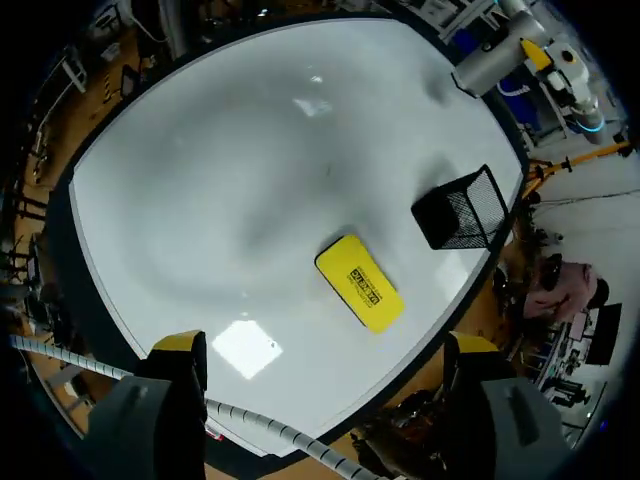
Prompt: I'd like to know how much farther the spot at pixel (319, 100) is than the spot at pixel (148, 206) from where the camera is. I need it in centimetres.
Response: About 5.5 centimetres.

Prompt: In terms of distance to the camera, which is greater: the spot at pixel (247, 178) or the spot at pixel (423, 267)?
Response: The spot at pixel (423, 267).

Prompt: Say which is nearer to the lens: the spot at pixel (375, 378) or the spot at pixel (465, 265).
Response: The spot at pixel (375, 378).

